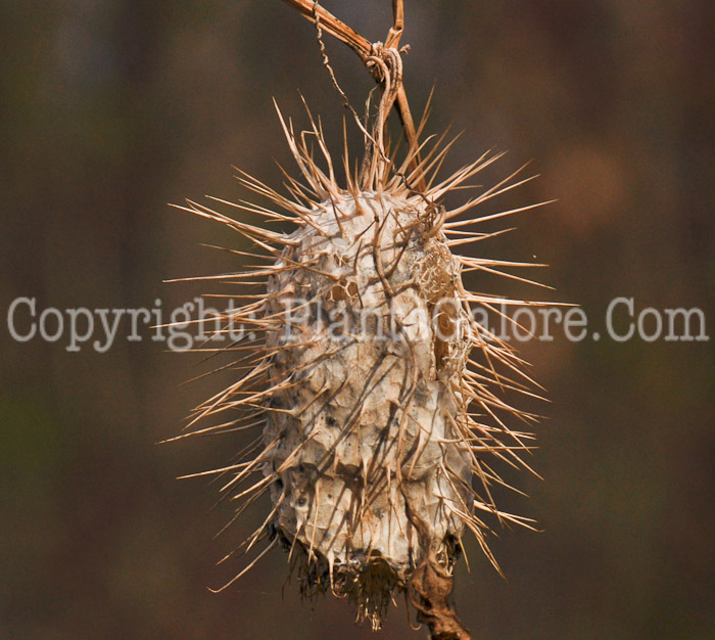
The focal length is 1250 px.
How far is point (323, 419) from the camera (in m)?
0.154
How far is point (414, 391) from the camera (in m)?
0.154
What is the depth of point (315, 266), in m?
0.157
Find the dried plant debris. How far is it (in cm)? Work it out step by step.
Location: (371, 380)
Endpoints: (314, 123), (379, 622)
Size in the image = √((379 − 314)² + (622 − 123)²) = 503 px
Physical size ≈ 6.3 cm
Depth = focal length × physical size ÷ size in the image = 1250 × 6.3 ÷ 503 = 15.7 cm
